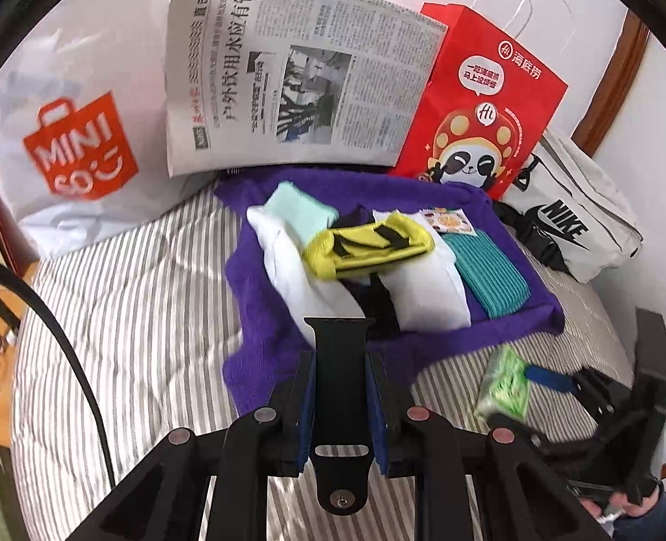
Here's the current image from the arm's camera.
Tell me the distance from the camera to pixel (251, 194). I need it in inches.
10.1 inches
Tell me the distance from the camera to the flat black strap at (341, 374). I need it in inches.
4.3 inches
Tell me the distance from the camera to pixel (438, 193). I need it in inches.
14.1 inches
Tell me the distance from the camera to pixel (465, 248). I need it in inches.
11.6 inches
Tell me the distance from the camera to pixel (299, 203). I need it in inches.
10.9 inches
